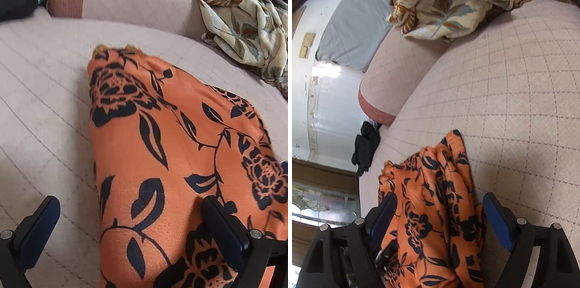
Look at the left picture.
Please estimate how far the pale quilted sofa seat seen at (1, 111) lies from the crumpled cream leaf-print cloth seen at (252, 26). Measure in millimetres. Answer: 601 millimeters
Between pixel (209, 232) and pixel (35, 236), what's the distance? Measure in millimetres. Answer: 96 millimeters
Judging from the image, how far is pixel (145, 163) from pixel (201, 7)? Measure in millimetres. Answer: 530 millimeters
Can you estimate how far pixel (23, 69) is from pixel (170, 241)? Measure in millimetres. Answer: 252 millimeters
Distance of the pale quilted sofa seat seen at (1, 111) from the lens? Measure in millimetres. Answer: 141 millimeters
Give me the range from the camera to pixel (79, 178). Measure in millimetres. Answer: 139 millimeters
